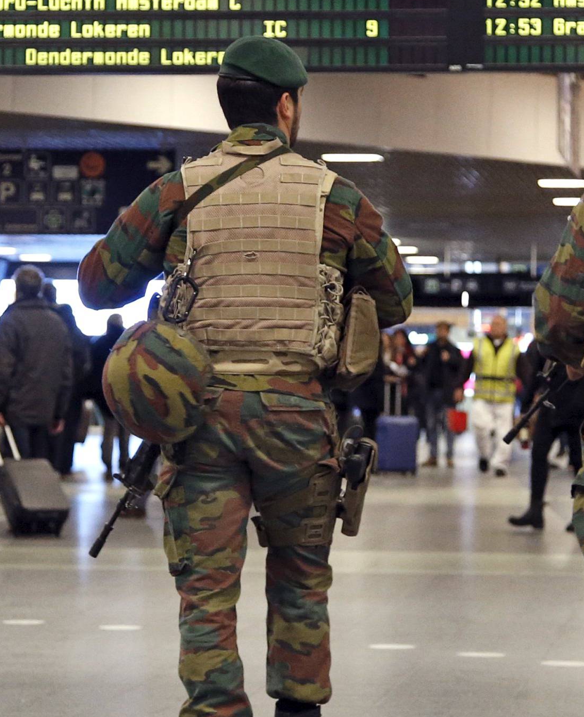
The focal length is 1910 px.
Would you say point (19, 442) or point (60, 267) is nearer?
point (19, 442)

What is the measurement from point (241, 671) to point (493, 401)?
15592mm

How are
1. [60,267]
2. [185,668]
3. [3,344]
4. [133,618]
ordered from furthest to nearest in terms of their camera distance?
[60,267]
[3,344]
[133,618]
[185,668]

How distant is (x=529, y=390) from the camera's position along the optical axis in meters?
13.8

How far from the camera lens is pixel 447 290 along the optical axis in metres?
34.6

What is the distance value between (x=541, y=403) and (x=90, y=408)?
2255cm

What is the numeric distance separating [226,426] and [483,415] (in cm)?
1578

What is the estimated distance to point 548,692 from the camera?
625cm

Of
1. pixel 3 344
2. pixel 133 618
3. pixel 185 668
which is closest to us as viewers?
pixel 185 668

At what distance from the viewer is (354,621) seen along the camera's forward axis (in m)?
8.04

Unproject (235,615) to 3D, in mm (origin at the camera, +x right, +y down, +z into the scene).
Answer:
(-131, 589, 4382)

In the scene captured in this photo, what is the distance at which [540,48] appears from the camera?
29.3 feet

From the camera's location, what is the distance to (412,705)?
5986mm

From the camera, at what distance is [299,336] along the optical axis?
4392 millimetres

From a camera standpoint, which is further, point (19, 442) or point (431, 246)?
point (431, 246)

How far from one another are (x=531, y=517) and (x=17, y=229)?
205 inches

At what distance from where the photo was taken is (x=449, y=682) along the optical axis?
21.2ft

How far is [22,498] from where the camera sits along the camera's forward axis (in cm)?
1191

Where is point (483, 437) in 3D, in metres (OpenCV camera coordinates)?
(2.05, 0.84, 20.51)

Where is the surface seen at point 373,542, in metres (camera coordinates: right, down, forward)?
(0.51, 1.14, 11.85)

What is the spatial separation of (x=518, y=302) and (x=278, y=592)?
3046cm

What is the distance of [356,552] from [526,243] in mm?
18971

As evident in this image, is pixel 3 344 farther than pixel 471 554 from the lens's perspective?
Yes
